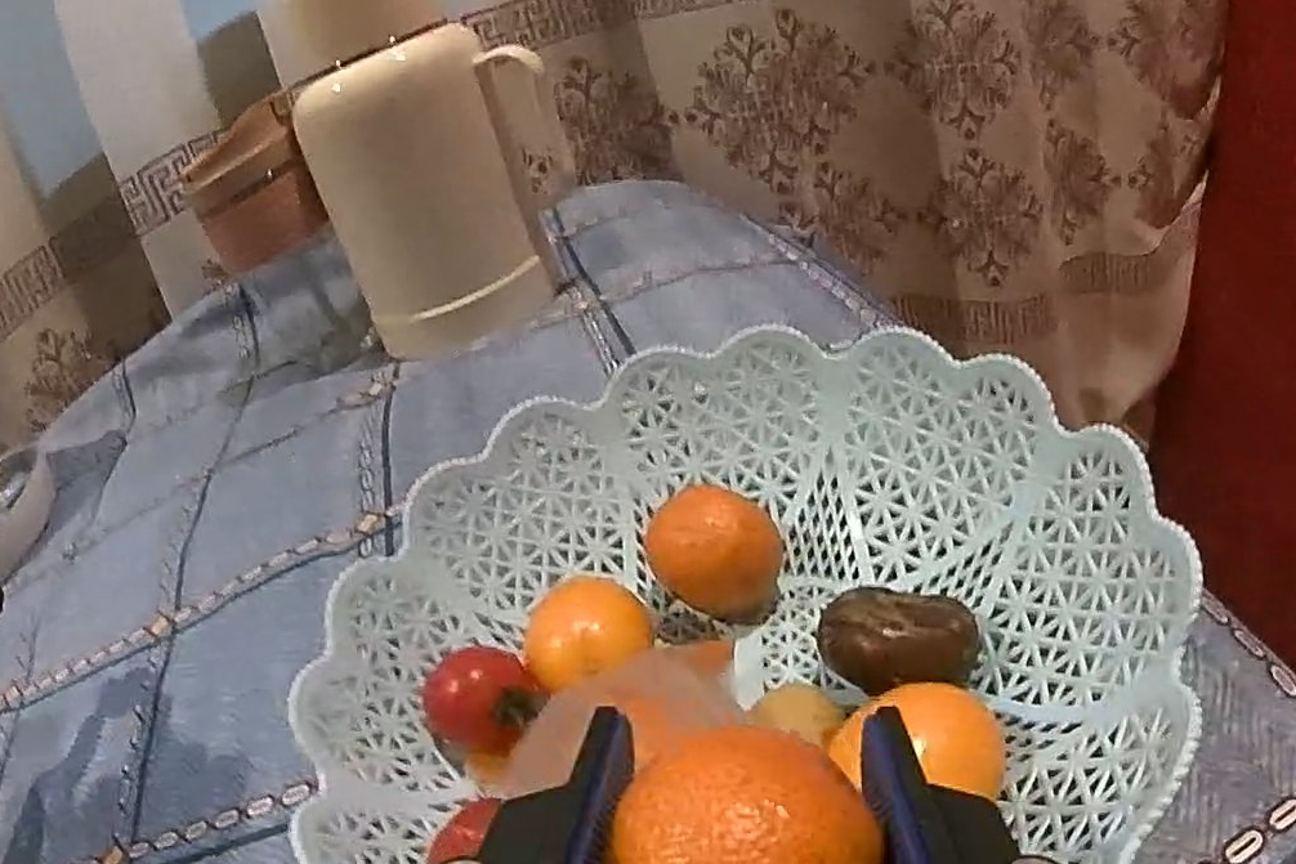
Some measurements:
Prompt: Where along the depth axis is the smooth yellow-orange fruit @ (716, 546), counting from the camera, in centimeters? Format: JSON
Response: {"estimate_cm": 21.7}

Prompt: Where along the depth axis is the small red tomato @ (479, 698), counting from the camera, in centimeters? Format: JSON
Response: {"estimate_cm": 19.0}

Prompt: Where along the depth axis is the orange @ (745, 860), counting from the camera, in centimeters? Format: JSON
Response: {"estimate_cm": 8.5}

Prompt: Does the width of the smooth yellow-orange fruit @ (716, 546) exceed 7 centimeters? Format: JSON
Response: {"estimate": false}

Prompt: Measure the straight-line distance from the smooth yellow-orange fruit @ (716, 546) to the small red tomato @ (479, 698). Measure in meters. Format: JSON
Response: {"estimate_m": 0.076}

